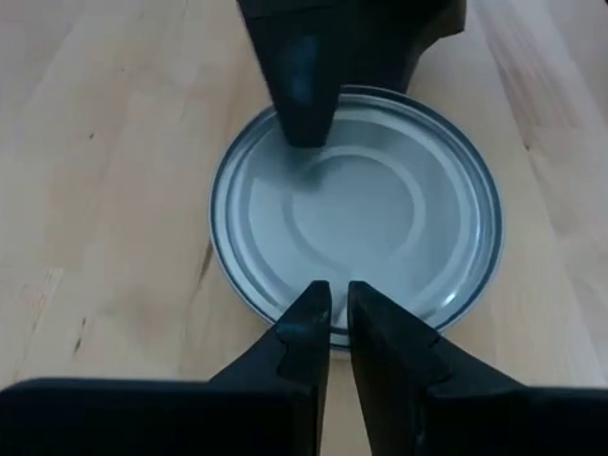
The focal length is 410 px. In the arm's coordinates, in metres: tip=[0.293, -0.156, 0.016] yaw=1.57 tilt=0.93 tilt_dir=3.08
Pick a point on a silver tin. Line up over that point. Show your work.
Silver tin: at (371, 209)
Going straight down, the gripper lands at: (313, 342)
Offset right in the image ≈ 0.017 m
Offset up in the image ≈ 0.034 m
Image right, in the arm's axes = (cos(yaw), sin(yaw)) = (cos(1.57), sin(1.57)) = (0.001, 1.000)
Image up, in the arm's axes = (-sin(yaw), cos(yaw)) = (-1.000, 0.001)
Move = offset right × image right + offset up × image up = 0.017 × (0.001, 1.000) + 0.034 × (-1.000, 0.001) = (-0.034, 0.017) m
Goal = tip + move = (0.293, -0.156) + (-0.034, 0.017) = (0.259, -0.139) m
Length of the move = √((-0.034)² + 0.017²) = 0.038 m
Lined up before moving (within 0.02 m)? 0.038 ≥ 0.02, so no
